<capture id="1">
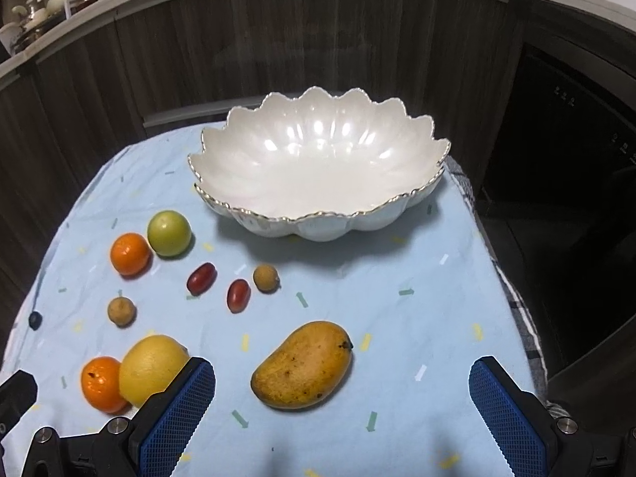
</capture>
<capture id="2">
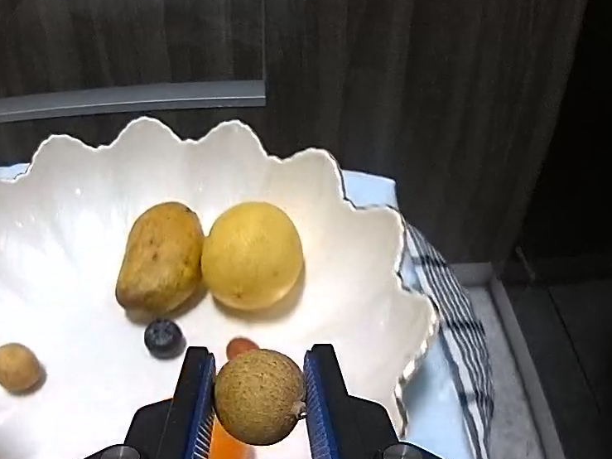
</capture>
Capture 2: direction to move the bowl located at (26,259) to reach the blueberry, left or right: right
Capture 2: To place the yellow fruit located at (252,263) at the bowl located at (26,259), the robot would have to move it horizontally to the left in the image.
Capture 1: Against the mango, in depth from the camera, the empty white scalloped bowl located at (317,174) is farther.
